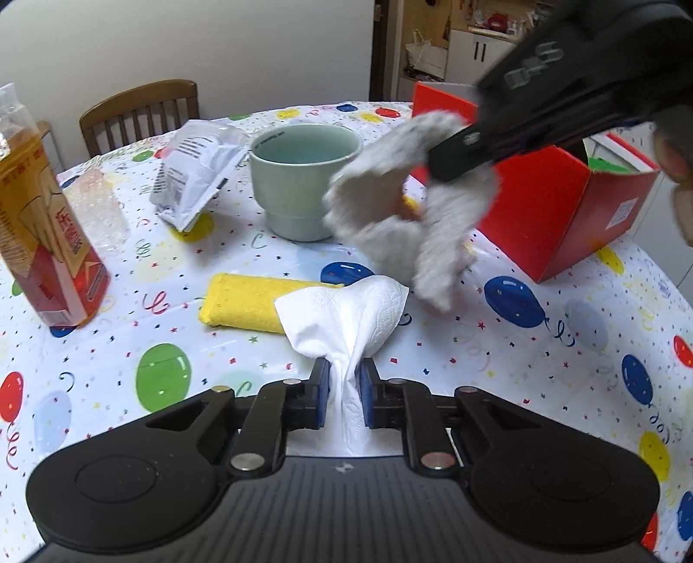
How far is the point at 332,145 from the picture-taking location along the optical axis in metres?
0.26

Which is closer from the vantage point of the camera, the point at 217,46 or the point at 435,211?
the point at 435,211

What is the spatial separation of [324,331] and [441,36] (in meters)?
3.16

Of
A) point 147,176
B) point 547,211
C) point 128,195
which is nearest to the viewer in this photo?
point 547,211

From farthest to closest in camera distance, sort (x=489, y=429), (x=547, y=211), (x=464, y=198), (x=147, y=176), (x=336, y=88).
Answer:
(x=336, y=88), (x=147, y=176), (x=547, y=211), (x=464, y=198), (x=489, y=429)

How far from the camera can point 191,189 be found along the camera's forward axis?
0.690ft

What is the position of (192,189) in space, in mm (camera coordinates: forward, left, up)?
(210, 110, 72)

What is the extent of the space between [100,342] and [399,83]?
3.29 m

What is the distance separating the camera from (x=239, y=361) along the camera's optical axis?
182 mm

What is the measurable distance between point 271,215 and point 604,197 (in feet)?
0.88

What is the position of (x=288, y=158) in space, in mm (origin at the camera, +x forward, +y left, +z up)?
(266, 48, 114)

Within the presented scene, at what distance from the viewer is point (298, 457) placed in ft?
0.20

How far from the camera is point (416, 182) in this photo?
13.15 inches

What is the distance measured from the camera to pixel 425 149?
0.488 feet

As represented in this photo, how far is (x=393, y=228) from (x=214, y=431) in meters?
0.13

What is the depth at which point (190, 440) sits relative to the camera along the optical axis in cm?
6.3

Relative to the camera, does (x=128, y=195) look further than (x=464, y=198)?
Yes

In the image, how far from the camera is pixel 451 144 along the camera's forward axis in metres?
0.13

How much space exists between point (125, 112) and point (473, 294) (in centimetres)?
118.8

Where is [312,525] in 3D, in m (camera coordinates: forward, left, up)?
(0.043, 0.005, -0.039)

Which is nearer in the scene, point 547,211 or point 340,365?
point 340,365

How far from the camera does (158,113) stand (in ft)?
2.88

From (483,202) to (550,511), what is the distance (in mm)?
132
